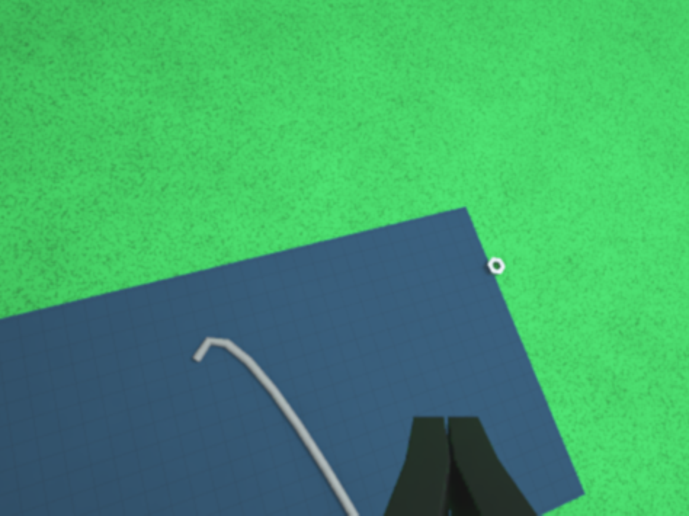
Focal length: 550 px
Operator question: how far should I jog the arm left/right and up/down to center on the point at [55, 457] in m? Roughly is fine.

0.23 m to the left, then 0.13 m down

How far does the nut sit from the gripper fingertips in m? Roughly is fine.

0.35 m

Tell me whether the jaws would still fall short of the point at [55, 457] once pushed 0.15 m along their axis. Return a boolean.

true

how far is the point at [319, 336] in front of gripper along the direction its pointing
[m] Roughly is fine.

0.27 m

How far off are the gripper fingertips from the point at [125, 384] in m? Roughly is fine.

0.31 m

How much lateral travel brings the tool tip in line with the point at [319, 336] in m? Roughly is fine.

0.07 m to the left

